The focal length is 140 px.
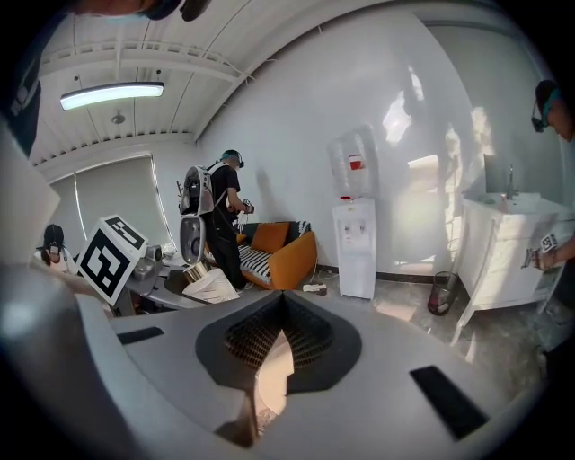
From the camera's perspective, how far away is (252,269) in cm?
124.9

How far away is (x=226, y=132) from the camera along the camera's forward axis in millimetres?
1868

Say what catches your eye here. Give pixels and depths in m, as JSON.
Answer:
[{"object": "container", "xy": [204, 286], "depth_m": 0.149}]

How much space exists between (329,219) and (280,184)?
2.257 feet

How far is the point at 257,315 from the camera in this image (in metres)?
0.071

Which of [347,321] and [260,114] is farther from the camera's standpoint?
[260,114]

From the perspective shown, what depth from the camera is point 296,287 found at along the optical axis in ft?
4.321

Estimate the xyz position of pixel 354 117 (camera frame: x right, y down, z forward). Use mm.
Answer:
(566, -883, 883)

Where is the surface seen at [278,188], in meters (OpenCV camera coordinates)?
(-0.098, -0.425, 1.595)

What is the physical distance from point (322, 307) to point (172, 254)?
121.74 inches

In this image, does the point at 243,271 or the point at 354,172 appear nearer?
the point at 354,172

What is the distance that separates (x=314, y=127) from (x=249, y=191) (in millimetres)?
1244

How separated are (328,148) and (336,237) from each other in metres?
0.675

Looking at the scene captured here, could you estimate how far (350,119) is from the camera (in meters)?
0.907

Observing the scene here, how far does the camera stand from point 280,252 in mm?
1118

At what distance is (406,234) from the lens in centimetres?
91.3

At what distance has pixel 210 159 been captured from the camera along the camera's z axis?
2.381 metres

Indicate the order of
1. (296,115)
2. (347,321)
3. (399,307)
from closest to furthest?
(347,321), (399,307), (296,115)
